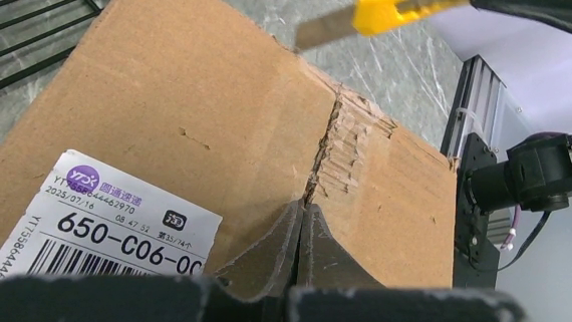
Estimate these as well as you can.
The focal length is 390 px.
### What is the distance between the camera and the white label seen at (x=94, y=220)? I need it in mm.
Maybe 107 millimetres.

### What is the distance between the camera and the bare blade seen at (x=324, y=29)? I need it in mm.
Maybe 162 millimetres.

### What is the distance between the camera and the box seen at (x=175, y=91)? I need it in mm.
Maybe 132 millimetres.

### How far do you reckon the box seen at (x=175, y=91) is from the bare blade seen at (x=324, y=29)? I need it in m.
They're about 0.066 metres apart.

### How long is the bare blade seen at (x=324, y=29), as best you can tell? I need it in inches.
Roughly 1.0 inches at its longest.

